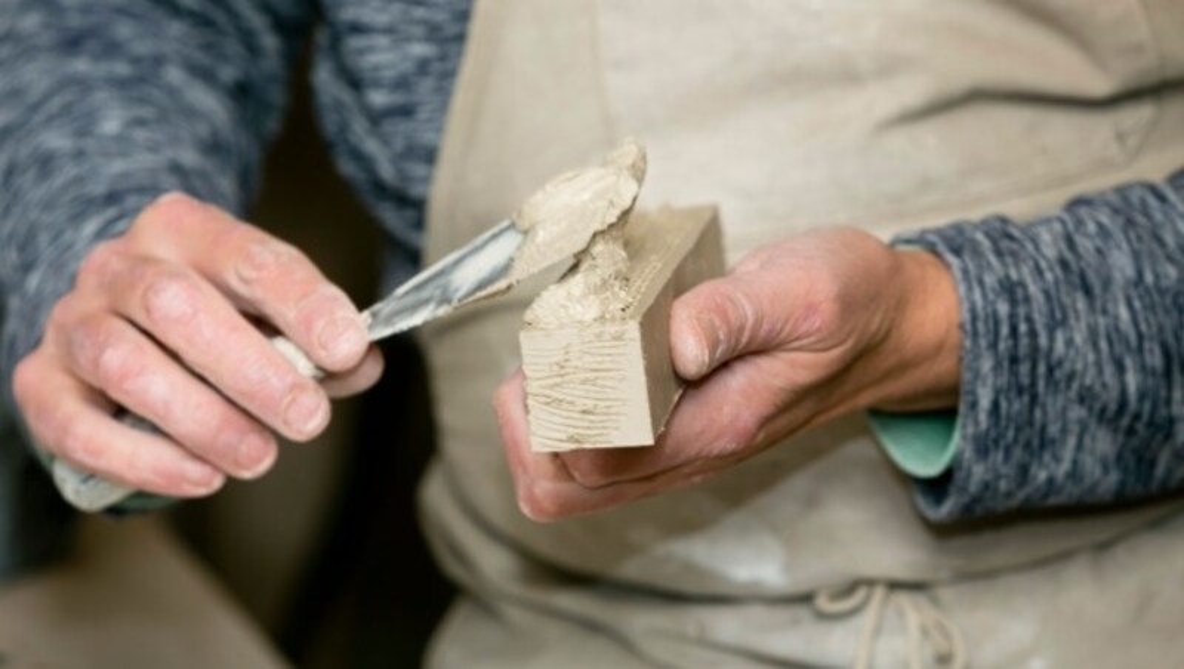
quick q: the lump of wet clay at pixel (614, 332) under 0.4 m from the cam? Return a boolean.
False
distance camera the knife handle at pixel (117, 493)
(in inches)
About 31 in.
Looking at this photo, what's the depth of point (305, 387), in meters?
About 0.73 m.
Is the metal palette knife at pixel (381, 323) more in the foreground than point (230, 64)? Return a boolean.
True
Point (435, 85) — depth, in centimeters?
About 87 cm.
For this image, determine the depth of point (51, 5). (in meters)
About 0.91 m.
